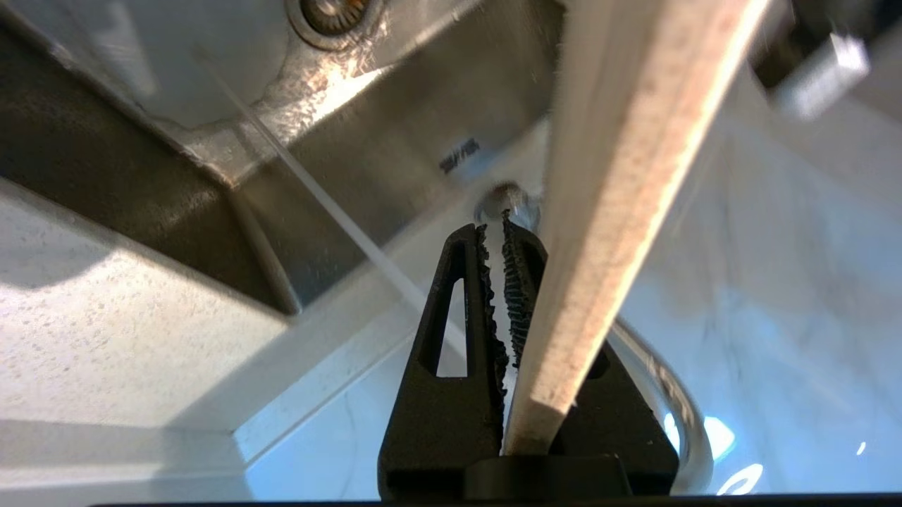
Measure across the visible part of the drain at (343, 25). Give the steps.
Physical size ≈ 9.2 cm
Edge pixels: (292, 25), (373, 25)
Size in pixels = 373 − 292 = 81 px
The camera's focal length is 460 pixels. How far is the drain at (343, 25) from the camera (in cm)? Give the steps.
Depth = focal length × physical size ÷ size in pixels = 460 × 9.2 ÷ 81 = 52.2 cm
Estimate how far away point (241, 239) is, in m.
0.497
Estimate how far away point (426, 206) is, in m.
0.505
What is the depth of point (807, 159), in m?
0.535
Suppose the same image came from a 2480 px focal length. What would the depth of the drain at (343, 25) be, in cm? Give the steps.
Depth = focal length × physical size ÷ size in pixels = 2480 × 9.2 ÷ 81 = 281.7 cm
